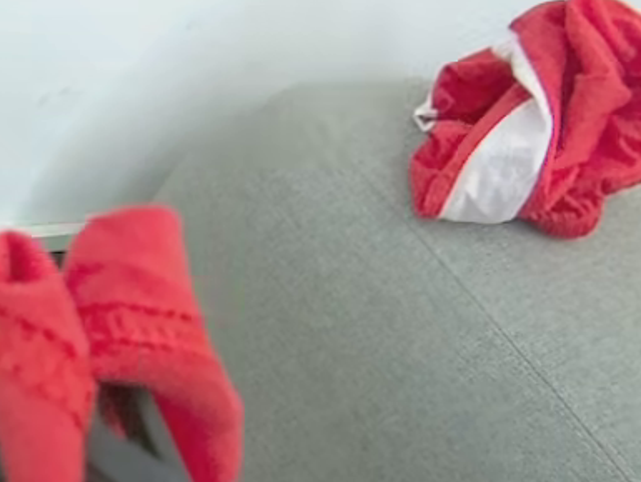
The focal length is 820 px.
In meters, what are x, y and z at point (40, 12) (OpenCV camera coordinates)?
(-0.184, -0.159, 0.539)

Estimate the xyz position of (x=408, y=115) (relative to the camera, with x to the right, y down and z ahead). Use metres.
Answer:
(0.055, -0.083, 0.595)

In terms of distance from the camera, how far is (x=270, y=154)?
1.869 feet

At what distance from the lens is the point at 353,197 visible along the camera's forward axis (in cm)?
54.1

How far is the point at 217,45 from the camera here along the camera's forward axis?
2.264ft

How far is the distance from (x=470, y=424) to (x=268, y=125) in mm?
231

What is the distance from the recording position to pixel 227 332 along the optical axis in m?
0.567

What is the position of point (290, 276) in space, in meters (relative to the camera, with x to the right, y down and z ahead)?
(-0.019, 0.022, 0.541)

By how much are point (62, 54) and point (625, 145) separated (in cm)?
35.8

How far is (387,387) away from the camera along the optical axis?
50.5 cm

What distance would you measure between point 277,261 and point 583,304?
0.170 meters

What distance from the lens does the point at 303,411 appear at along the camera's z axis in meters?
0.533

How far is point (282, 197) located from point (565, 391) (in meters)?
0.193

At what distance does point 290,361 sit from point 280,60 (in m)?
0.324

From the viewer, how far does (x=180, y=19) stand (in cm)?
63.7

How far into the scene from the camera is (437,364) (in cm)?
49.7

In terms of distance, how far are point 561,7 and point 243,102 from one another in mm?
301

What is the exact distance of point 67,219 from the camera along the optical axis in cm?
74.0
